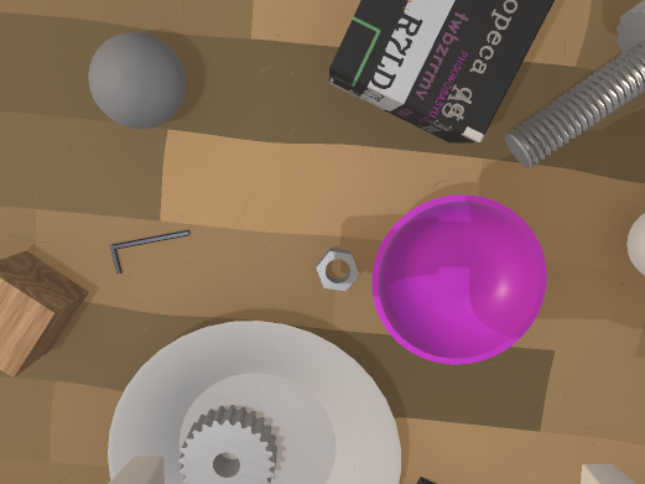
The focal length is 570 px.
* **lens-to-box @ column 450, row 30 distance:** 221 mm
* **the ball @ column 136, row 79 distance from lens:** 243 mm
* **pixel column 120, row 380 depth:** 311 mm
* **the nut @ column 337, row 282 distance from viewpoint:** 291 mm
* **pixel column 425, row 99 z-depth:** 226 mm
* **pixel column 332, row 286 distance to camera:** 290 mm
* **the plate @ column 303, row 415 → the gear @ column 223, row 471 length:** 51 mm
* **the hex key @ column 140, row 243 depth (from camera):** 295 mm
